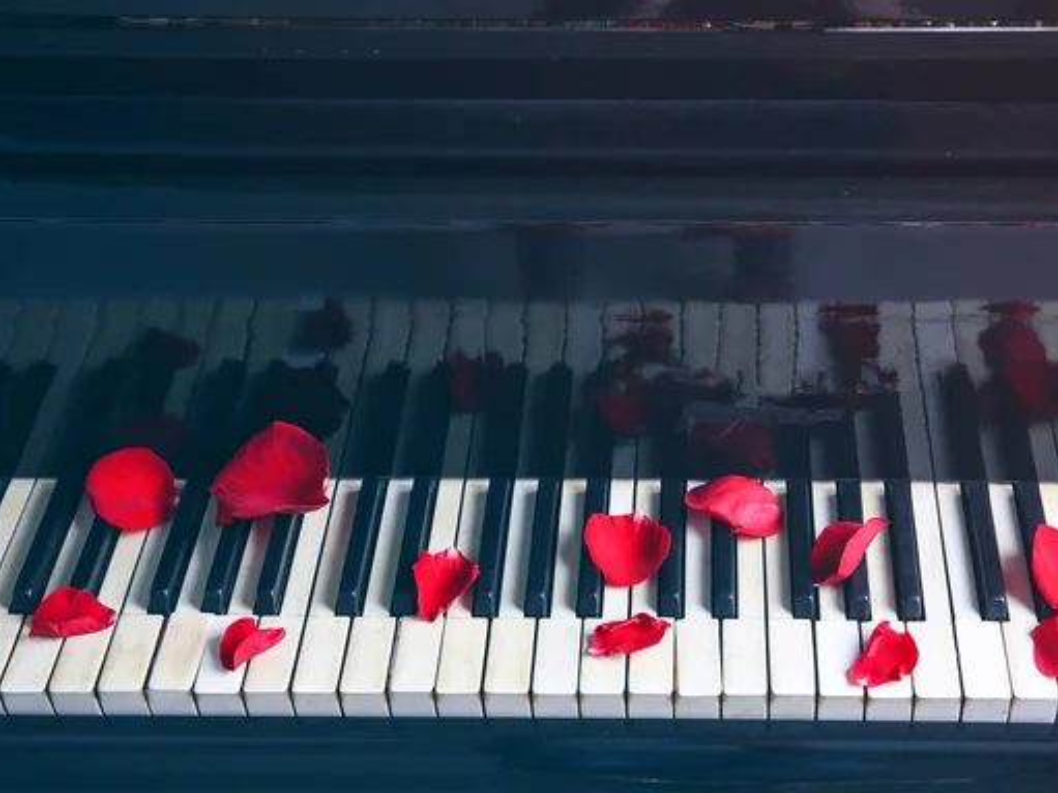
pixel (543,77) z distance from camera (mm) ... 1011
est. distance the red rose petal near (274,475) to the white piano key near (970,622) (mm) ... 366
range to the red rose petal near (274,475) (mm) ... 1110
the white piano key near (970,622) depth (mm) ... 1060
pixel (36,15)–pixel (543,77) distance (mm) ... 242
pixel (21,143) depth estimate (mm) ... 1026
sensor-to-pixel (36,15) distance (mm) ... 1003
